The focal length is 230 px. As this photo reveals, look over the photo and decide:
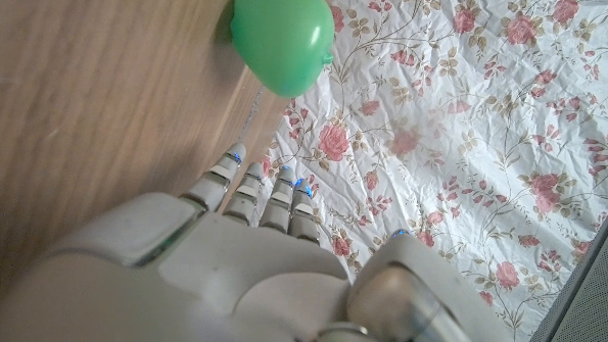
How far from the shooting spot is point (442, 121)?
0.562 m

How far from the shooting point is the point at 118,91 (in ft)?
0.344

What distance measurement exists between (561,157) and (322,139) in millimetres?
567

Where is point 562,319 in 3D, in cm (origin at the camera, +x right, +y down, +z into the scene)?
(124.0, 65.9, 112.0)

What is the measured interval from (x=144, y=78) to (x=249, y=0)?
0.288 feet

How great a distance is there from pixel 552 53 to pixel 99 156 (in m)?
0.810

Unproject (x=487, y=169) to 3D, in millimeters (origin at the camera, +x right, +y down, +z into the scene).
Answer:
(451, -2, 572)

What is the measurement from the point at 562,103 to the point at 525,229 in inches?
11.15

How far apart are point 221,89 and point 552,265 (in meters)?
0.855

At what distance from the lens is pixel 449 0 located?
53.1cm

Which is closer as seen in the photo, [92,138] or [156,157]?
[92,138]

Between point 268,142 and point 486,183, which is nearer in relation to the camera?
point 268,142

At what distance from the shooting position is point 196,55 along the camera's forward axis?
0.149 metres

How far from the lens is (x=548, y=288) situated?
0.595 meters

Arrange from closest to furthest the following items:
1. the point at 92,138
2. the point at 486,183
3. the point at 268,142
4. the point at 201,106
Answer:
1. the point at 92,138
2. the point at 201,106
3. the point at 268,142
4. the point at 486,183

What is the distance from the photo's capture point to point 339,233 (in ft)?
1.937

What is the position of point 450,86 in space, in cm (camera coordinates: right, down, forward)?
(34.7, -18.6, 55.6)

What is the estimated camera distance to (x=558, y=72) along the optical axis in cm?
53.2

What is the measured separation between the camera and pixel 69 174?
0.099 m

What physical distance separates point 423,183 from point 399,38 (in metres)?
0.328

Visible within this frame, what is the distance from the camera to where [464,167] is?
1.877 ft

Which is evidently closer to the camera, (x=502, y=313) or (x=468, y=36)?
(x=468, y=36)

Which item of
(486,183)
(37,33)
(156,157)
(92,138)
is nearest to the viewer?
(37,33)
